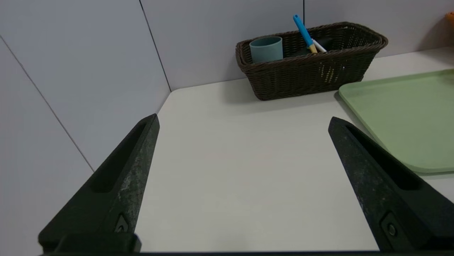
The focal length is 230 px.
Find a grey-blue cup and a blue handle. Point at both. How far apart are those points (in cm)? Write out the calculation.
Grey-blue cup: pixel (260, 52), depth ≈ 48.5 cm
Blue handle: pixel (298, 22), depth ≈ 50.3 cm
Offset across the image ≈ 11.3 cm
Depth offset = 50.3 - 48.5 = 1.8 cm
Distance = √(offset across the image² + depth offset²) = √(11.3² + 1.8²) = 11.4 cm
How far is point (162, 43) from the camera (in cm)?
63.9
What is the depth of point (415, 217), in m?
0.064
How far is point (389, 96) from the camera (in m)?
0.436
